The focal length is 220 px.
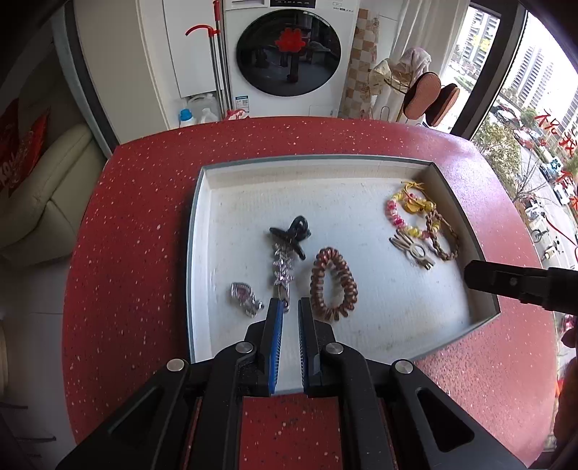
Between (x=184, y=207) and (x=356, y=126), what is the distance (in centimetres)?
28.6

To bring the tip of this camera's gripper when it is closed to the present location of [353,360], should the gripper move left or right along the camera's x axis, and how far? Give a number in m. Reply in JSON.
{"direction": "right", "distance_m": 0.023}

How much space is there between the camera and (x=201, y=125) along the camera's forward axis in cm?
30.0

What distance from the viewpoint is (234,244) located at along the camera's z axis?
204 millimetres

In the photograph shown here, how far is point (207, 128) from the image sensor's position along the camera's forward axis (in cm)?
29.7

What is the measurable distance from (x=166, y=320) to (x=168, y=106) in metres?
0.93

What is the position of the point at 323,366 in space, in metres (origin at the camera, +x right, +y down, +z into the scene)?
(0.012, 0.045, 0.075)

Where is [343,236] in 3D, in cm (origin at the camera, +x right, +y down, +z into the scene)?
(5.0, -1.0, 21.2)

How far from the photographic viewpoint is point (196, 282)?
166mm

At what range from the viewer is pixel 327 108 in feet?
3.51

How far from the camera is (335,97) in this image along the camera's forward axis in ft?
3.31

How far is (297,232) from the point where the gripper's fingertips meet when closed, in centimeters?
8.2

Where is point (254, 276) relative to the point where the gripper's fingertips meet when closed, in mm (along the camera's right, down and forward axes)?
(-32, -9, 60)

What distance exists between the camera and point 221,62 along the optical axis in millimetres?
610

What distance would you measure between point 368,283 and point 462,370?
14.9 centimetres

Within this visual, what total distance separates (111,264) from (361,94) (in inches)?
52.84

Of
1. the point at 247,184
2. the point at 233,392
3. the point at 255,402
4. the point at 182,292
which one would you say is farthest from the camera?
the point at 247,184

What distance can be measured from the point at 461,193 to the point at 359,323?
27.2cm

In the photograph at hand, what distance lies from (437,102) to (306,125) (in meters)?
0.76

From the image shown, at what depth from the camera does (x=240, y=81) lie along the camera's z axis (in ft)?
2.75

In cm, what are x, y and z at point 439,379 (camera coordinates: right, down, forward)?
(14.4, 12.8, 15.2)

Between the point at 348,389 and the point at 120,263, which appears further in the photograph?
the point at 120,263

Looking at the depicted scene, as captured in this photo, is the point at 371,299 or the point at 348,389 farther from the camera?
the point at 371,299

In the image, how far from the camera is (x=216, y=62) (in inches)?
23.32

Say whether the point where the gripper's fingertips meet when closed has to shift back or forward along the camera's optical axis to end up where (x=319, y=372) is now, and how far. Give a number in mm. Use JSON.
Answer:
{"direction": "back", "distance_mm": 59}

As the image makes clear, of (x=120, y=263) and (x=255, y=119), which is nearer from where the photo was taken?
(x=120, y=263)

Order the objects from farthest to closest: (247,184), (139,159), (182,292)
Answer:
(139,159), (247,184), (182,292)
